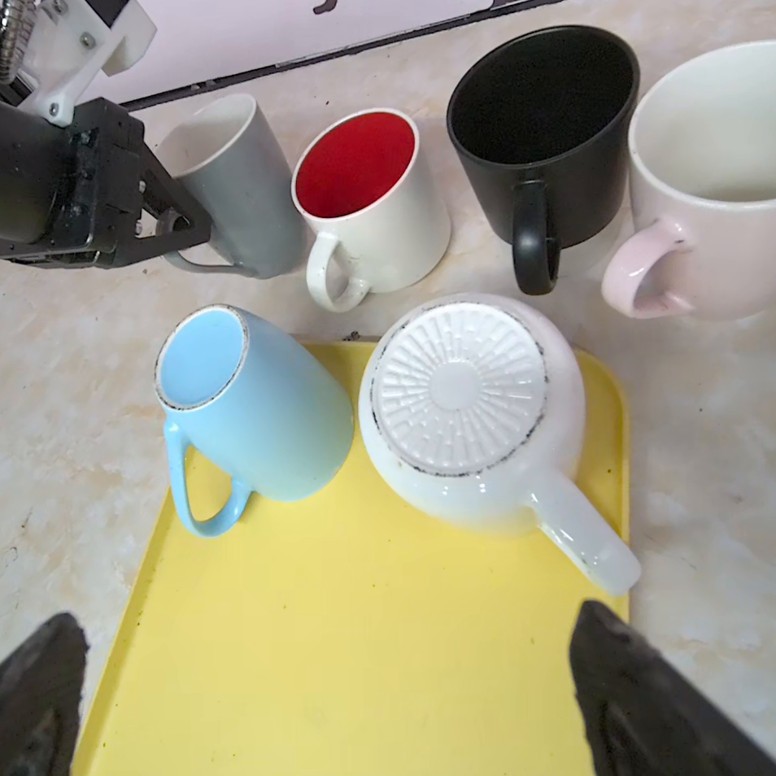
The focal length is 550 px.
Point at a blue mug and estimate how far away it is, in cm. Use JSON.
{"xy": [252, 400], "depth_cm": 26.6}
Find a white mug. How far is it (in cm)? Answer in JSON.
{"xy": [339, 173], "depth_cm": 36.9}
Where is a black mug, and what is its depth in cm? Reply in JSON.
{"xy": [539, 109], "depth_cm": 30.9}
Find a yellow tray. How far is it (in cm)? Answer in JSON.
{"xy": [339, 685], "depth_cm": 27.3}
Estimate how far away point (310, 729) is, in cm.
27.0
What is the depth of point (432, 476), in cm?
21.1
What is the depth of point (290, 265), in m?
0.40
